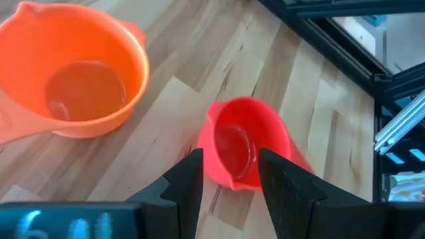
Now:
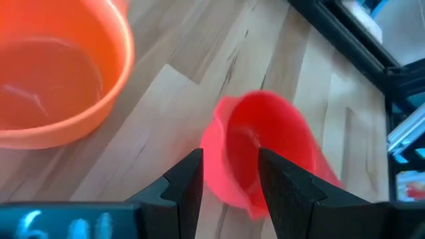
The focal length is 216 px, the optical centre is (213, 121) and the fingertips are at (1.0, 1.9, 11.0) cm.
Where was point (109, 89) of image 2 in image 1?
[132, 98]
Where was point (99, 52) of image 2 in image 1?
[123, 70]
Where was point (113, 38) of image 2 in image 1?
[134, 60]
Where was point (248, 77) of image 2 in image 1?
[240, 85]
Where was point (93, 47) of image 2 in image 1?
[120, 66]
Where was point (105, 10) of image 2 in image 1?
[129, 41]
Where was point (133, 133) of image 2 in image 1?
[148, 130]
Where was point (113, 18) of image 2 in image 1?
[134, 47]
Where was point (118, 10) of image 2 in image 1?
[138, 41]
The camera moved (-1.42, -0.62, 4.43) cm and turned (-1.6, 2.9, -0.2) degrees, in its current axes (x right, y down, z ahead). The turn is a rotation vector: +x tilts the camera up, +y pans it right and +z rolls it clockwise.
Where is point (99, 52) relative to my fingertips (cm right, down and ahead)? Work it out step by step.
Match in image 1: (123, 70)
Lens distortion: small, but the parallax is too slight for a reliable depth
Depth ≈ 13.3 cm
Right of the camera = (x - centre x) * depth / focal length = (99 - 213) * 13.3 / 216 = -7.0 cm
Down from the camera = (y - centre y) * depth / focal length = (52 - 121) * 13.3 / 216 = -4.2 cm
Offset = (right, down, depth) - fingertips = (-7.0, -4.2, 13.3) - (1.0, 1.9, 11.0) = (-8.0, -6.1, 2.3) cm
Between the fingers? no
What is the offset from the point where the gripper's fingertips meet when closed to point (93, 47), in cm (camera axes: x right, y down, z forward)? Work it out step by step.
Match in image 1: (120, 66)
Lens distortion: small
Corrected for the turn = (120, 66) rotated by (1.6, -2.9, 0.2) degrees = (106, 58)
Disparity in x = 106 - 93 = 13 px
Pixels from centre = 106 - 213 = -107 px
Depth = (focal length * move right - pixels from centre * move ahead) / disparity = (216 * (-1.42) - (-107) * 4.43) / 13 = (-306.72 - (-474.01)) / 13 = 167.29 / 13 = 12.9 cm
Right of the camera = (x - centre x) * depth / focal length = (93 - 213) * 12.9 / 216 = -7.2 cm
Down from the camera = (y - centre y) * depth / focal length = (47 - 121) * 12.9 / 216 = -4.4 cm
Offset = (right, down, depth) - fingertips = (-7.2, -4.4, 12.9) - (1.0, 1.9, 11.0) = (-8.2, -6.3, 1.9) cm
Between the fingers? no
